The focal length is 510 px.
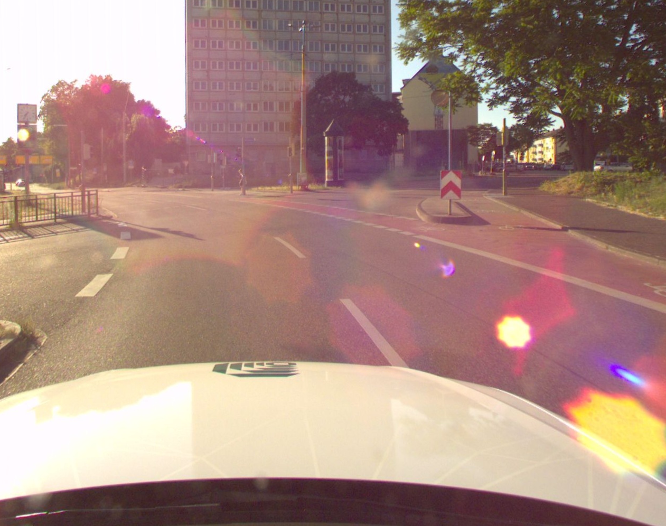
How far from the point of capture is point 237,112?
211 feet

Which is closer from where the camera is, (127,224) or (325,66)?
(127,224)

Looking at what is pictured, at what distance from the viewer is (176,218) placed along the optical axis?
16583 millimetres

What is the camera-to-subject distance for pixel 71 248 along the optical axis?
10.3 meters

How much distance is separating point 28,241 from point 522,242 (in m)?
10.9

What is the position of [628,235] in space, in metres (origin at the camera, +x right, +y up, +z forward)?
(5.30, 0.59, 10.53)

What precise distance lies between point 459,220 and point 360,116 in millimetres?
38973

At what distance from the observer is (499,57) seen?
85.3ft

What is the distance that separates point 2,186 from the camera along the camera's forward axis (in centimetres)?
5092

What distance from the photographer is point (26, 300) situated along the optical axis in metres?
6.00

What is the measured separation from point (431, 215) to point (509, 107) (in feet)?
69.9

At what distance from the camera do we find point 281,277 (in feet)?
24.4

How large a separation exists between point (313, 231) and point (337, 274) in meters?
5.22

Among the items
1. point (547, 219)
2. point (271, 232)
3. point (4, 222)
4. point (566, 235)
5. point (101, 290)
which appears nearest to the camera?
point (101, 290)

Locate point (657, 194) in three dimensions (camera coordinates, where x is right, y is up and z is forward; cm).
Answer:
(897, 207, 1613)

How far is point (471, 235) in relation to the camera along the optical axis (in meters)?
11.5

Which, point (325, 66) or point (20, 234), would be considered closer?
point (20, 234)

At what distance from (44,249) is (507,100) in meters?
32.3

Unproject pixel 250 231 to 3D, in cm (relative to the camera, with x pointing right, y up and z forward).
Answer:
(-214, 77, 1280)

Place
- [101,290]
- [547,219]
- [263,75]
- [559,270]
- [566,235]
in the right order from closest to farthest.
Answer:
1. [101,290]
2. [559,270]
3. [566,235]
4. [547,219]
5. [263,75]

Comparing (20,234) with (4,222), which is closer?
(20,234)

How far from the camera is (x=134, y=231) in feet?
43.8

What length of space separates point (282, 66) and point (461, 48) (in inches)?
1622
